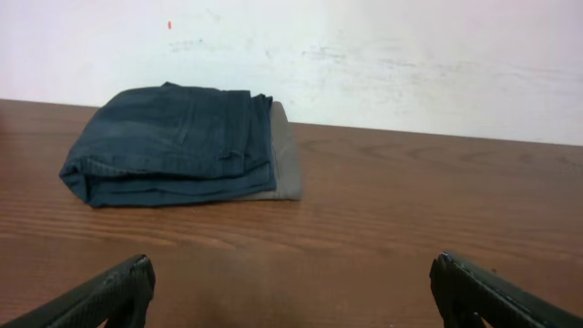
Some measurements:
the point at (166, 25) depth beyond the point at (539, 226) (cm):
10.4
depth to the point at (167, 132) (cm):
41.2
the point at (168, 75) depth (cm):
55.2
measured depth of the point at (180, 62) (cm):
54.0
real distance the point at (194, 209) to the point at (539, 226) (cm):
46.4
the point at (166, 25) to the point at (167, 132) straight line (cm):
22.2
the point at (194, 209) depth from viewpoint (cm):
36.2
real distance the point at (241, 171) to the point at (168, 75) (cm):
29.6
